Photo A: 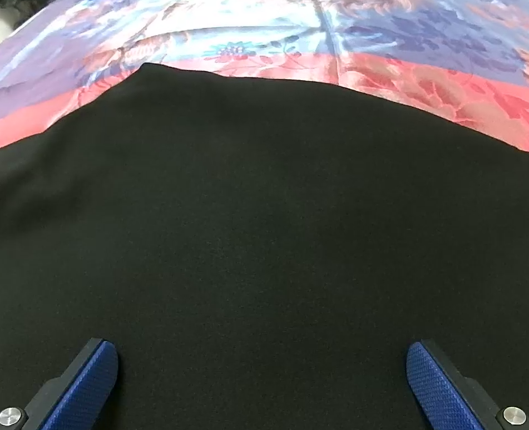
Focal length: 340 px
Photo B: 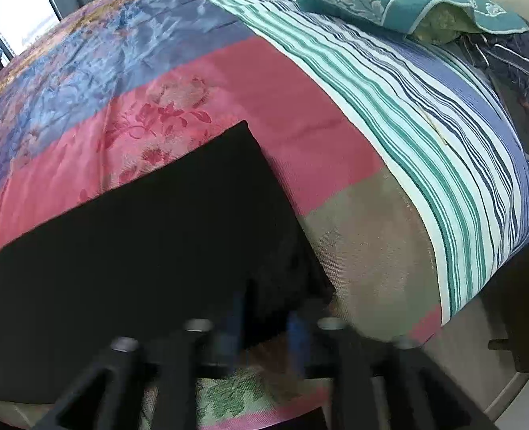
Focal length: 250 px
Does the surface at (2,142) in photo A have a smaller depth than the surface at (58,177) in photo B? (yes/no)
no
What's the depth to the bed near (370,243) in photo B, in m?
0.144
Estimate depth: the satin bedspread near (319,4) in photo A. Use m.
0.347
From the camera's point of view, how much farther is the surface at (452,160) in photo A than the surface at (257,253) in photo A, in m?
0.020
